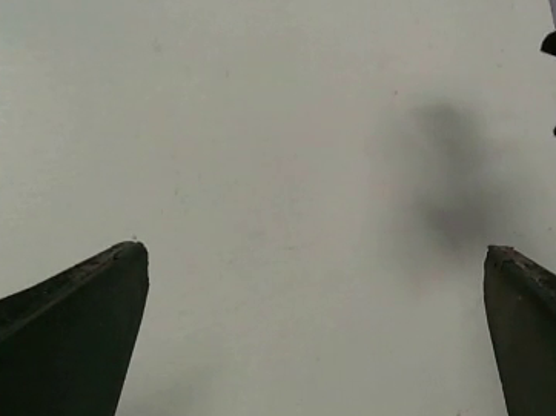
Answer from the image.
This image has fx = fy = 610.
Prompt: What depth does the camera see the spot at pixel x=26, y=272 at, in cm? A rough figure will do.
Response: about 23 centimetres

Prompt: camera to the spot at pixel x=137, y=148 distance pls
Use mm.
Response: about 268 millimetres

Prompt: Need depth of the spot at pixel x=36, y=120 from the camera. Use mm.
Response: about 238 millimetres

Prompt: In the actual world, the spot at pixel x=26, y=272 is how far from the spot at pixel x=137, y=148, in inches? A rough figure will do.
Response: about 3 inches

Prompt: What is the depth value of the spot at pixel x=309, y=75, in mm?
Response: about 356 millimetres

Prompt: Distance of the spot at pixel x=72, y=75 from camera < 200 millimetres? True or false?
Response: false

